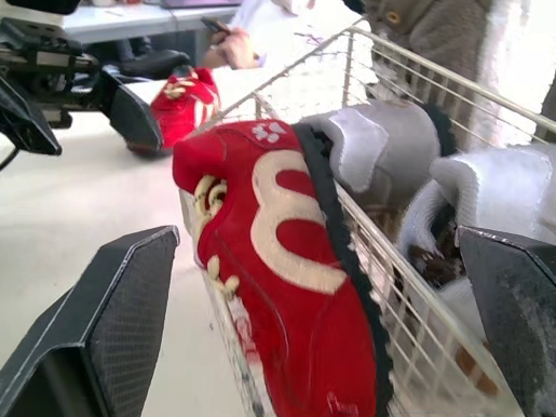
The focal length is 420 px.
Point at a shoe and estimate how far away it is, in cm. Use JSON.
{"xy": [271, 234], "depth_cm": 17.6}
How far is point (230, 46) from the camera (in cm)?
92.7
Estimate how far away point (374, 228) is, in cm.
17.6
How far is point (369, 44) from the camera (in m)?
0.29
